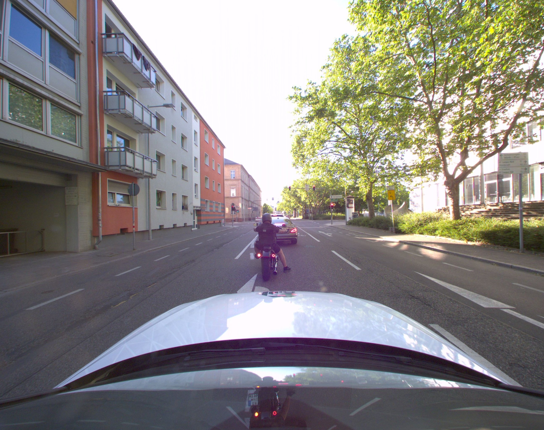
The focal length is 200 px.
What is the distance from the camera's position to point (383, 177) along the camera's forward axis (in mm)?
21360

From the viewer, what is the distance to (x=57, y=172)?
8246 mm

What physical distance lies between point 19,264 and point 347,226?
24277 mm

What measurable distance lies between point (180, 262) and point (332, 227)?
2122 cm

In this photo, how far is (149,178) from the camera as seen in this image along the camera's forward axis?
13.1 m

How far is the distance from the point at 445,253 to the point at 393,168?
50.5ft

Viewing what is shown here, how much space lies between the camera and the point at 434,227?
1156cm

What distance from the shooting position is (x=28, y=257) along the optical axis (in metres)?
7.71

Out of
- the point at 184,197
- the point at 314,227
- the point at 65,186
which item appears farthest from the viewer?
the point at 314,227

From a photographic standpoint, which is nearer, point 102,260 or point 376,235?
point 102,260

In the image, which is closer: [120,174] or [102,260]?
[102,260]

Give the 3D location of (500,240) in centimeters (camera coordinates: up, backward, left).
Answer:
(-104, -814, -897)

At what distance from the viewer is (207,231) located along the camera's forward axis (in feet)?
67.8

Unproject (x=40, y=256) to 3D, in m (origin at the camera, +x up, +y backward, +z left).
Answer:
(-1.63, -7.91, 9.15)

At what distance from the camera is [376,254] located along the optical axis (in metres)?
7.75

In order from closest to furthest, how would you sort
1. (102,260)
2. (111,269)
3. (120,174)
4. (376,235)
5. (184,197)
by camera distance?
(111,269), (102,260), (120,174), (376,235), (184,197)

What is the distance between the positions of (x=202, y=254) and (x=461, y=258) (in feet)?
31.9

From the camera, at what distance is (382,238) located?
42.3ft

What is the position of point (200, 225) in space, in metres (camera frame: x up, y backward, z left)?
(-1.26, -22.52, 8.30)

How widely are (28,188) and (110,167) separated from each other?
325cm

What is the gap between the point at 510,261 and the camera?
621 centimetres

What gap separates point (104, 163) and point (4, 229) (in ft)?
14.9

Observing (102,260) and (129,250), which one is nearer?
(102,260)
